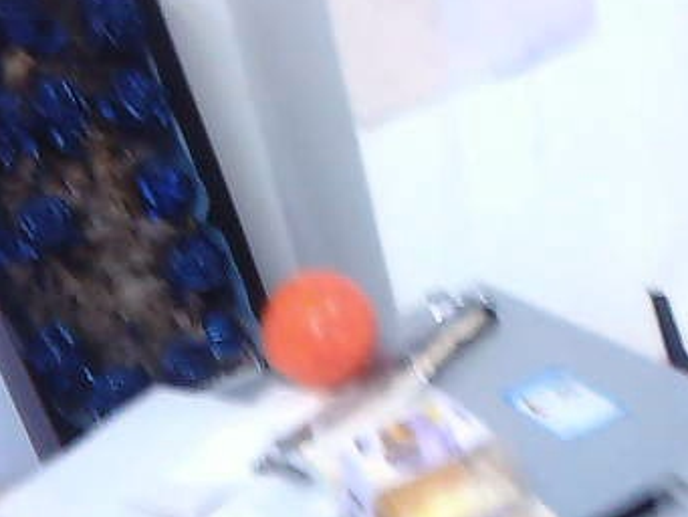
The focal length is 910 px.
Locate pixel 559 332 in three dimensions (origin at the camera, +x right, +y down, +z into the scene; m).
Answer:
(0.148, 0.050, 0.616)

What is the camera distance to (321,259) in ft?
3.12

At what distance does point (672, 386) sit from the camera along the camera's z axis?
52.5cm

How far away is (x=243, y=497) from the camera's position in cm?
51.2

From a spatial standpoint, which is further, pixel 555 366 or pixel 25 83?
pixel 25 83

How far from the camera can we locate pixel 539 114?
89.6 centimetres

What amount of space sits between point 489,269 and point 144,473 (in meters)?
0.45

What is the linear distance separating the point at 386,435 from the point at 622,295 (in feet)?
2.16

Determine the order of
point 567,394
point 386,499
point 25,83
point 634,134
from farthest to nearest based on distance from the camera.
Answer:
point 634,134 → point 25,83 → point 567,394 → point 386,499

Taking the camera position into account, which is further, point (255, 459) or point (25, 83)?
point (25, 83)

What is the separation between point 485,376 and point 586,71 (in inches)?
17.76

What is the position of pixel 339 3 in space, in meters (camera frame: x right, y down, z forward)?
(-0.003, -0.207, 0.759)

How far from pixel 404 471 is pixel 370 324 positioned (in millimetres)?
202

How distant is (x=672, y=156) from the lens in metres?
1.01

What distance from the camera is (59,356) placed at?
2.455 feet

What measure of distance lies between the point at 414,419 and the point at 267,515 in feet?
0.37

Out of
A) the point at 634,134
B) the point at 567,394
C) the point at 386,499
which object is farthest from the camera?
the point at 634,134

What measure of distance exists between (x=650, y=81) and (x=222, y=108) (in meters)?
0.45

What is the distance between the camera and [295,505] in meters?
0.50

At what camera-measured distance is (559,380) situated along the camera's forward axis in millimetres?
560

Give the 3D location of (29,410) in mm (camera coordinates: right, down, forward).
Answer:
(-254, 124, 755)

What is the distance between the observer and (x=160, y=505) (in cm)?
51.9

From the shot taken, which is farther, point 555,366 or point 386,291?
point 386,291
